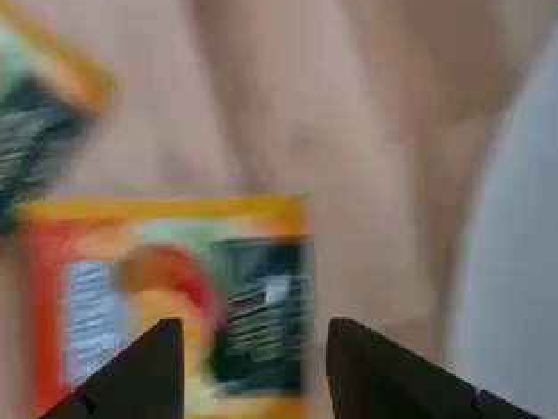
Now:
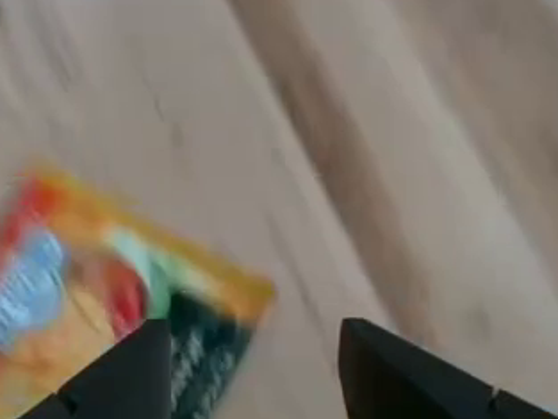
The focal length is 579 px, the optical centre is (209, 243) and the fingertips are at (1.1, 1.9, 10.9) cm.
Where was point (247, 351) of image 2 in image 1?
[86, 139]
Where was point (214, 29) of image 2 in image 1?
out of view
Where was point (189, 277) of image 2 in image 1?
[40, 61]
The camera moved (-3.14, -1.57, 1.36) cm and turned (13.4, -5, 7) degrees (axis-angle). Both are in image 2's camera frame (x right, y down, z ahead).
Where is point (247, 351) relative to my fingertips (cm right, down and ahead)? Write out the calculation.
Match in image 1: (86, 139)
Lens distortion: small
With the camera's turn undone = (86, 139) rotated by (-13.4, 5, -7) degrees = (136, 288)
Disparity in x = 136 - 247 = -111 px
Pixels from centre = 136 - 209 = -73 px
Depth = (focal length · move right - pixels from centre · move ahead) / disparity = (579 · (-3.14) - (-73) · 1.36) / (-111) = (-1818.06 - (-99.28)) / (-111) = -1718.78 / (-111) = 15.5 cm
Right of the camera = (x - centre x) · depth / focal length = (247 - 209) · 15.5 / 579 = 1.0 cm
Down from the camera = (y - centre y) · depth / focal length = (351 - 243) · 15.5 / 579 = 2.9 cm
From the fingertips = (right, down, depth) - fingertips = (1.0, 2.9, 15.5) - (1.1, 1.9, 10.9) = (-0.1, 1.0, 4.6) cm
Would the fingertips close on that exact spot? no
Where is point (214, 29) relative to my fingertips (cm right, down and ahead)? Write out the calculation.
Match in image 1: out of view, so can't triangulate
Estimated depth ≈ 18.1 cm
Right of the camera = (x - centre x) · depth / focal length = (214 - 209) · 18.1 / 579 = 0.2 cm
Down from the camera = (y - centre y) · depth / focal length = (29 - 243) · 18.1 / 579 = -6.7 cm
From the fingertips = (right, down, depth) - fingertips = (0.2, -6.7, 18.1) - (1.1, 1.9, 10.9) = (-0.9, -8.6, 7.2) cm
Would the fingertips close on that exact spot? no
